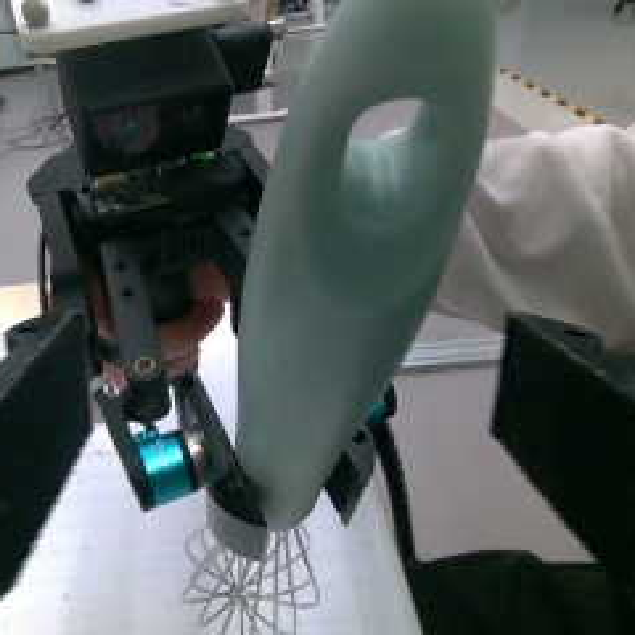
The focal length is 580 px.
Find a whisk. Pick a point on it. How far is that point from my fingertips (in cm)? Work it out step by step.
Where the fingertips would meet: at (284, 355), depth: about 11.4 cm
Whisk: at (252, 593), depth: about 33.4 cm
Forward = object depth - fingertip depth = 33.4 - 11.4 = 22.0 cm
Right of the fingertips: about 0.0 cm
Down from the fingertips: about 15.4 cm
Straight-line distance = sqrt(forward^2 + right^2 + down^2) = sqrt(22.0^2 + 0.0^2 + 15.4^2) = 26.9 cm
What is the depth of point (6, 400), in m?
0.077
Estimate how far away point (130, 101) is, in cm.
14.6
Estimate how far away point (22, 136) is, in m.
3.321
